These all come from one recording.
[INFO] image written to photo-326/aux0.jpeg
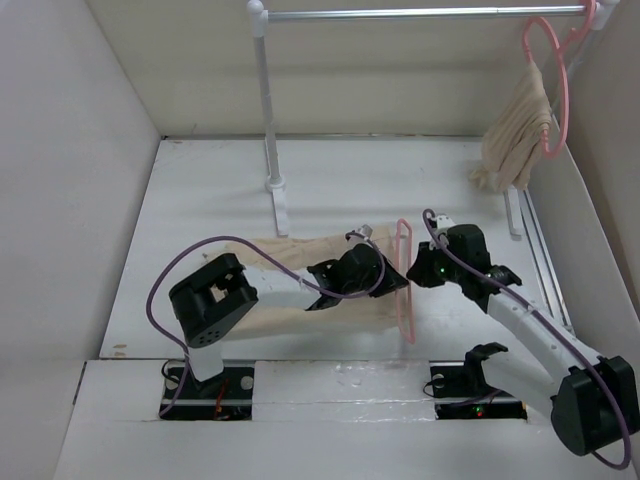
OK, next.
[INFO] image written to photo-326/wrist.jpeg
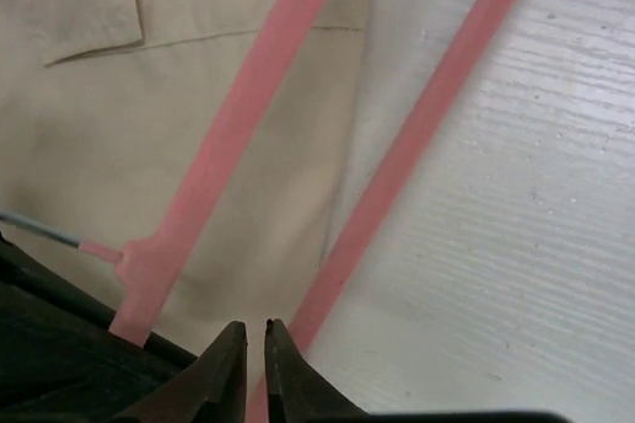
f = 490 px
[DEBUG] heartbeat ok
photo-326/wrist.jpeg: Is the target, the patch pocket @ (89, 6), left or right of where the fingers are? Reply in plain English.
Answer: The side of the gripper that the patch pocket @ (89, 6) is on is the left.
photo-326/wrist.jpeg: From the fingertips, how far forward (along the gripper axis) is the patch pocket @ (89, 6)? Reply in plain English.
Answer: Along where the gripper points, the separation between its tips and the patch pocket @ (89, 6) is 14.5 cm.
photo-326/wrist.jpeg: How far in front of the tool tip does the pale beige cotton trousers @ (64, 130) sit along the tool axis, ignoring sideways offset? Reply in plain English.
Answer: The axial distance from the jaws to the pale beige cotton trousers @ (64, 130) is 12.3 cm.
